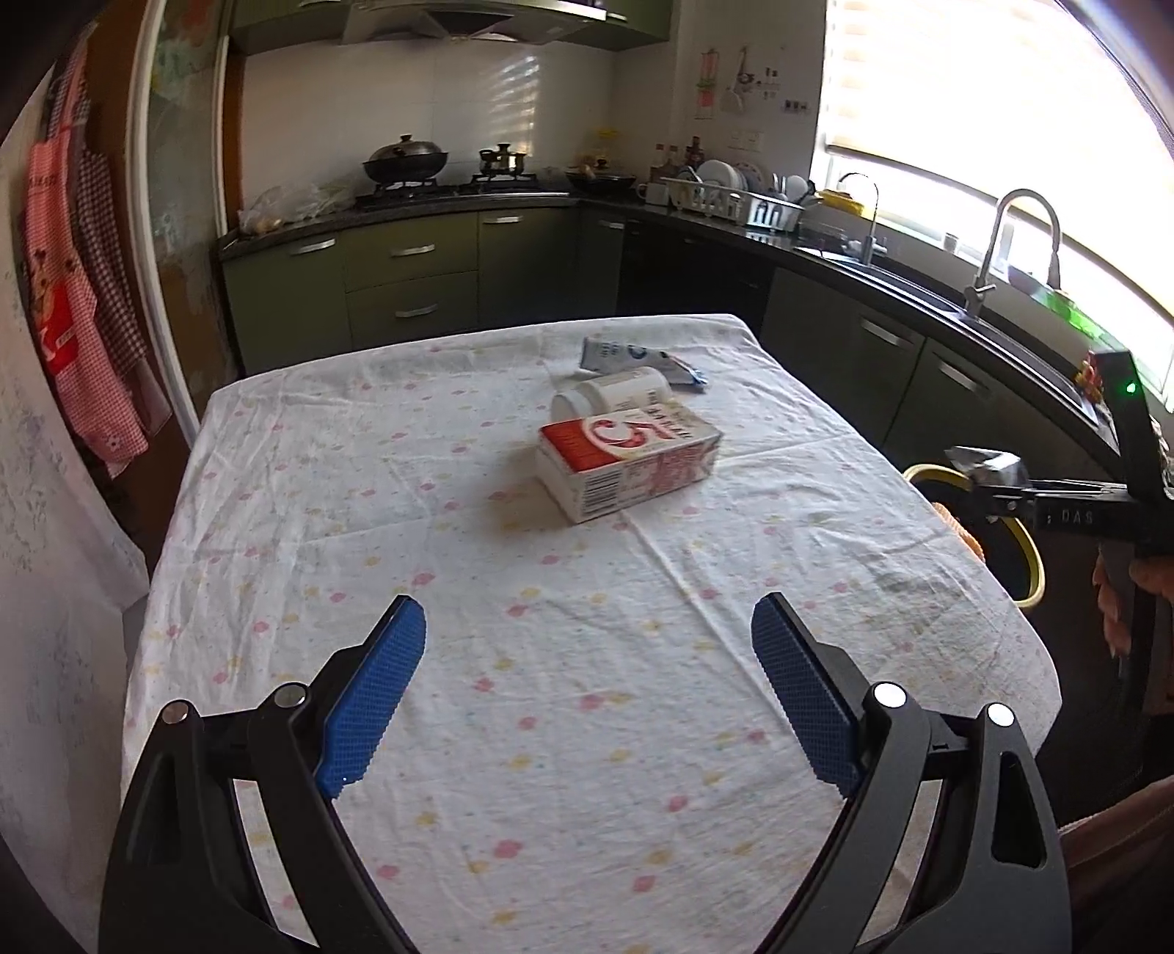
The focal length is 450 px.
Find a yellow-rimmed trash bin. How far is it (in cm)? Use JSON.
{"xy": [939, 485], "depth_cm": 44.3}
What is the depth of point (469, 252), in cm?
136.1
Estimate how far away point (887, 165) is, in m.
0.94
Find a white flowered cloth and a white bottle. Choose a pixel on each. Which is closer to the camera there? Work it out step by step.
White flowered cloth: pixel (588, 770), depth ≈ 16.0 cm
White bottle: pixel (642, 385), depth ≈ 31.9 cm
Comparison: 16.0 < 31.9
Closer to the camera: white flowered cloth
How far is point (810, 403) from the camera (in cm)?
42.4
